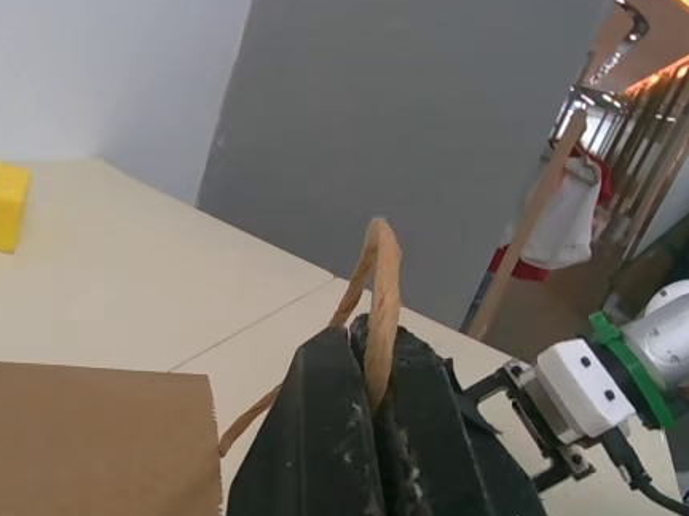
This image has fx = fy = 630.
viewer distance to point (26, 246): 20.4 in
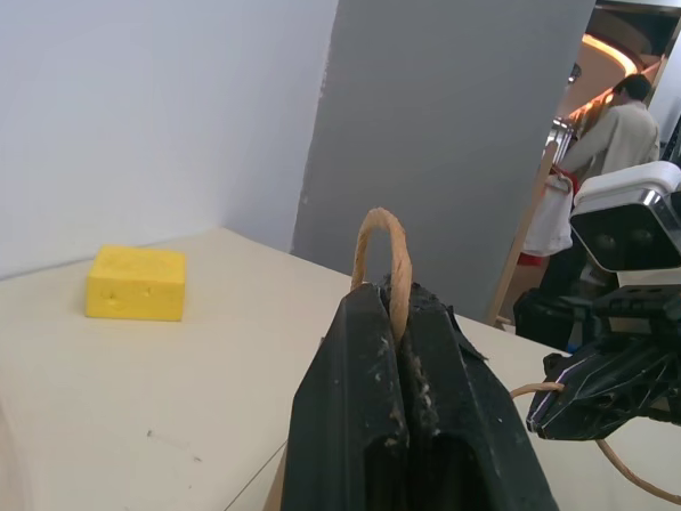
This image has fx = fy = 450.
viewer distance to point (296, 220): 39.5 in
